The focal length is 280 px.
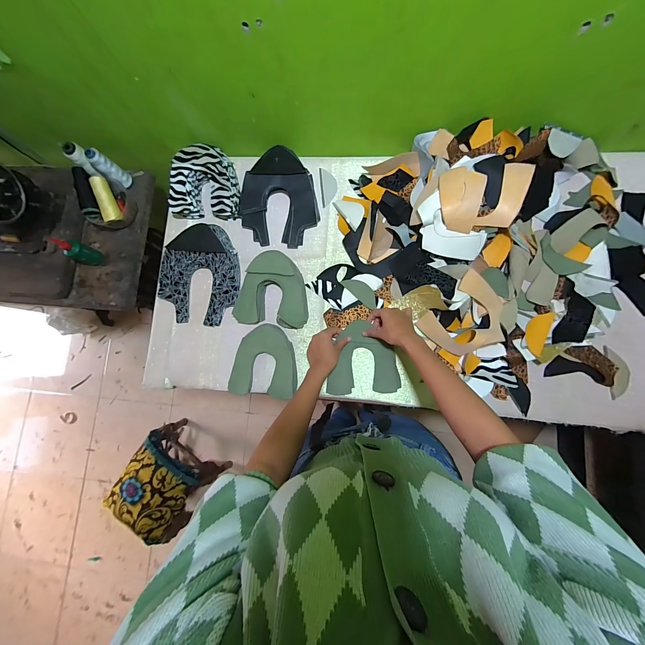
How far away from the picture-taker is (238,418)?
1.399 meters

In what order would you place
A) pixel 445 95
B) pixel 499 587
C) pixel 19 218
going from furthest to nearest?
1. pixel 19 218
2. pixel 445 95
3. pixel 499 587

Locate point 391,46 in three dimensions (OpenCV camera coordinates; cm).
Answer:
(11.3, -45.0, 46.5)

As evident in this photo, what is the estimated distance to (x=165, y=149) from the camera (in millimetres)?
747

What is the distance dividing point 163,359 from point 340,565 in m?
0.630

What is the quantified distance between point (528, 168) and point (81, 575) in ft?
7.278

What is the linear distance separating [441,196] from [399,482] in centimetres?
54.8

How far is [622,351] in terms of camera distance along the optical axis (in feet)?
1.933

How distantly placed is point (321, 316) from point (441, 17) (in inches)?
21.14

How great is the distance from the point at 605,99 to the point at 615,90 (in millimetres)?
19

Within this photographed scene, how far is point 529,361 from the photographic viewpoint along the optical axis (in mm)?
601

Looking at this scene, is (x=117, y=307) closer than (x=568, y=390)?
No

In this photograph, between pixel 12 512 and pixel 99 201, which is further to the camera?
pixel 12 512

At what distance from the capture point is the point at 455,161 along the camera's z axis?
600 mm

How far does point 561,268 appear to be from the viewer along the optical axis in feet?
2.009

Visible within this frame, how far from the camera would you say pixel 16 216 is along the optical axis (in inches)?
26.08

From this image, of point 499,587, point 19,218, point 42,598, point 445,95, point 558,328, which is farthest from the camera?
point 42,598

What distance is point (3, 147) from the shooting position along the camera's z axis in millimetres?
744

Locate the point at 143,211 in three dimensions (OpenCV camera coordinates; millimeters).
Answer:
(-482, -297, 765)

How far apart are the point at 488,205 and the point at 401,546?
23.57 inches

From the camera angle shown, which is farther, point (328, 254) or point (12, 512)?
point (12, 512)

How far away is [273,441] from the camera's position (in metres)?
0.426

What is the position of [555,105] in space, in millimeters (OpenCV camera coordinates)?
(447, -415, 545)
